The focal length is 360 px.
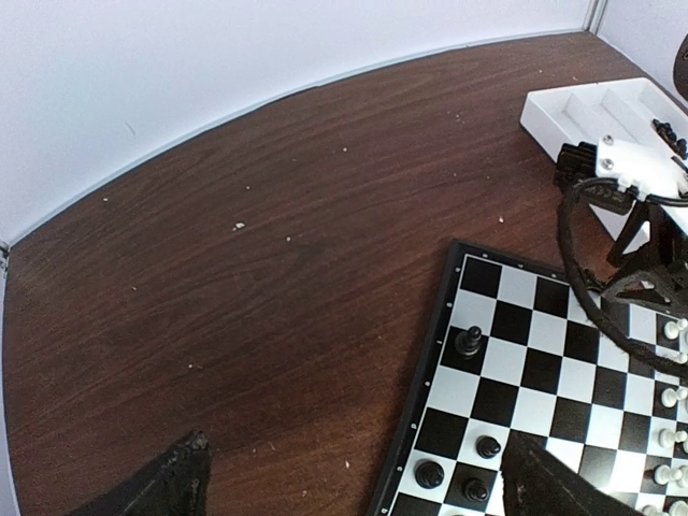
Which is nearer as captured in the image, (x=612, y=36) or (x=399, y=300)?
(x=399, y=300)

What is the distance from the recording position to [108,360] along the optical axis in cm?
28.5

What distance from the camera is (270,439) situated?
0.817 feet

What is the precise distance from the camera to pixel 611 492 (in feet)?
0.612

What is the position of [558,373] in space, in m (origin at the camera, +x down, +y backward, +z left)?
(0.079, -0.237, -0.155)

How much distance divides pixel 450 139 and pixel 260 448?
1.170 feet

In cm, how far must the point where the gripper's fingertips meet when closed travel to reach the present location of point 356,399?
17.2

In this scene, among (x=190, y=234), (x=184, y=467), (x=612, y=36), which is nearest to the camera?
(x=184, y=467)

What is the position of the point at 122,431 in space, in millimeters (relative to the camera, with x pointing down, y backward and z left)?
(144, -254, 205)

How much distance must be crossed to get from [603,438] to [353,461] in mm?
191

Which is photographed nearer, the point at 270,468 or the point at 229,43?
the point at 270,468

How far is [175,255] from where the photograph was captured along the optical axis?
0.333m

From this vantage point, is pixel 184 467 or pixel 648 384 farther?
pixel 648 384

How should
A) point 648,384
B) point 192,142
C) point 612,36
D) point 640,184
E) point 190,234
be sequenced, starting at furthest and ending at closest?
point 612,36, point 192,142, point 190,234, point 648,384, point 640,184

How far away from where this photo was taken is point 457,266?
285 millimetres

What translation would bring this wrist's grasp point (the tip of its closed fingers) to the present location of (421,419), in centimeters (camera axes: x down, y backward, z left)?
(5.1, -14.0, -4.6)

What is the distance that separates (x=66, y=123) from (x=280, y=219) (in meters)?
0.320

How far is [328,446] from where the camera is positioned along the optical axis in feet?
0.801

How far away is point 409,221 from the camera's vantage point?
1.076 feet

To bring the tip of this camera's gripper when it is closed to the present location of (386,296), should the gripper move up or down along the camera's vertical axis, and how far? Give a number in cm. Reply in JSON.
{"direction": "up", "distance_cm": 3.0}

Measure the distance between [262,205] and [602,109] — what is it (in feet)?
1.546

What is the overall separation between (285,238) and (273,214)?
32 mm

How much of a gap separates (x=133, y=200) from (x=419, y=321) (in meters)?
0.354

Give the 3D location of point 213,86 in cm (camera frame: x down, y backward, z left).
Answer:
(-23.3, -40.1, 17.9)

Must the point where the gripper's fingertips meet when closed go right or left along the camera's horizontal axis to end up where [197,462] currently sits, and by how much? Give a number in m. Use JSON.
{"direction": "left", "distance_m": 0.045}

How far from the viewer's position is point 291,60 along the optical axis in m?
0.420

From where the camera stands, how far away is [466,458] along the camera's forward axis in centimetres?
21.7
